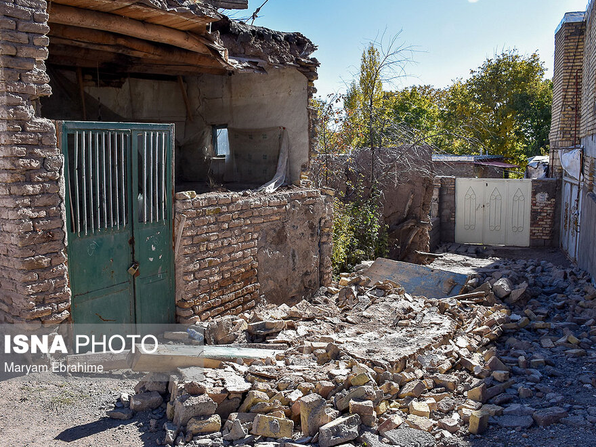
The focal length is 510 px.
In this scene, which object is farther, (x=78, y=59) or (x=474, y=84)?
(x=474, y=84)

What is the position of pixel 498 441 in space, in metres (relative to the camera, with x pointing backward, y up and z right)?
(-3.74, -1.61, 1.48)

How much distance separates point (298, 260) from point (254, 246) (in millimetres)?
972

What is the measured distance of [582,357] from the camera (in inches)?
211

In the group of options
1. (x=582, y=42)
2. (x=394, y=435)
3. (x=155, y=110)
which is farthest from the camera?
(x=582, y=42)

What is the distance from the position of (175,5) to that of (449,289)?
17.8ft

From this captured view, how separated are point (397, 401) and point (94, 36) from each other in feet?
16.1

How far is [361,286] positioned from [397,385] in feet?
11.2

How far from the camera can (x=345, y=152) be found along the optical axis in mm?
10897

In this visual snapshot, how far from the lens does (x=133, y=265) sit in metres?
5.18

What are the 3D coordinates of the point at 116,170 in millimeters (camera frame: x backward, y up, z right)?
(-5005, 519, -1767)

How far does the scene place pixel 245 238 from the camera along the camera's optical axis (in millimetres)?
6355

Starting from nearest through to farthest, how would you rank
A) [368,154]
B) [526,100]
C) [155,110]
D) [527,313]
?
[527,313]
[155,110]
[368,154]
[526,100]

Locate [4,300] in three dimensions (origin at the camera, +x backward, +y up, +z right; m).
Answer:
(-4.41, -0.66, -2.51)

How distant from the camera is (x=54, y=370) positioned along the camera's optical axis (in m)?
4.40

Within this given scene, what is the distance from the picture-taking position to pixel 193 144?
8.52 m

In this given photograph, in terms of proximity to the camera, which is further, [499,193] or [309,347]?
[499,193]

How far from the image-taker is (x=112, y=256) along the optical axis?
16.3 ft

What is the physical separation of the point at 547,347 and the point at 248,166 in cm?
493

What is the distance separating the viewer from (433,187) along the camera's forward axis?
1155 cm

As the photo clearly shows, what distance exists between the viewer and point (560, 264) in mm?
11408

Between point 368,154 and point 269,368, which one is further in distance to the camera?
point 368,154

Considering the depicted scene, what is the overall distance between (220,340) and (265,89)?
4.11m
